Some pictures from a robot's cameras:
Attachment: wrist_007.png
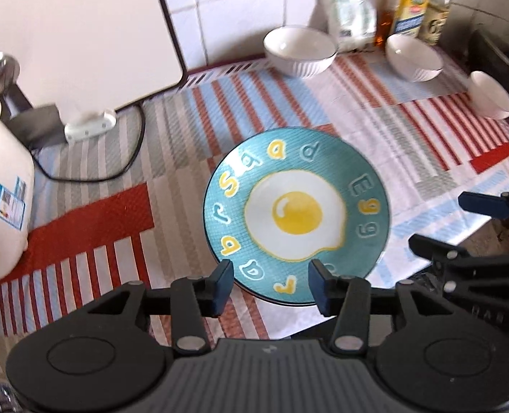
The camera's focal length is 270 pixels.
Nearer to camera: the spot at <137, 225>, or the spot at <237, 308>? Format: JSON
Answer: {"estimate": "spot at <237, 308>"}
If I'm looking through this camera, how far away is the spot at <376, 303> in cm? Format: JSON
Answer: {"estimate_cm": 8.5}
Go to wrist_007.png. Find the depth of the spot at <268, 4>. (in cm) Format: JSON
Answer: {"estimate_cm": 36.1}
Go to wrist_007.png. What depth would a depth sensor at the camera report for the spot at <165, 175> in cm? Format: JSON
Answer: {"estimate_cm": 34.9}
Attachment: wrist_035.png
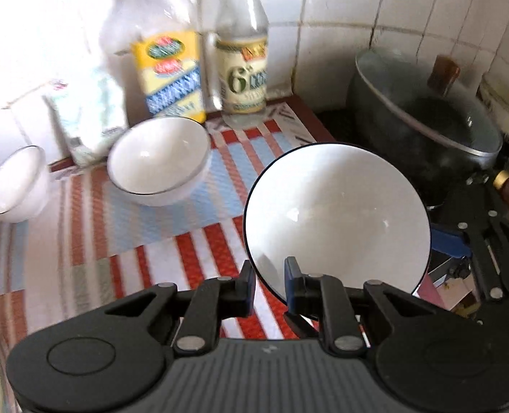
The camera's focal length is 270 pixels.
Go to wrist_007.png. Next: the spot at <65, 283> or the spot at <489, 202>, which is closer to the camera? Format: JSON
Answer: {"estimate": "spot at <489, 202>"}
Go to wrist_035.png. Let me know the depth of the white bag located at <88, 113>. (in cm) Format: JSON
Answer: {"estimate_cm": 28.7}
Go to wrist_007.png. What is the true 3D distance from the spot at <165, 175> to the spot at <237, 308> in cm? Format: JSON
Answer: {"estimate_cm": 19.6}
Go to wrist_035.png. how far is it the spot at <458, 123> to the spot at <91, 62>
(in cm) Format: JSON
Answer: {"estimate_cm": 46.9}
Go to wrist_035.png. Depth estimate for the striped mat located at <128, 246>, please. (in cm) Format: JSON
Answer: {"estimate_cm": 27.2}
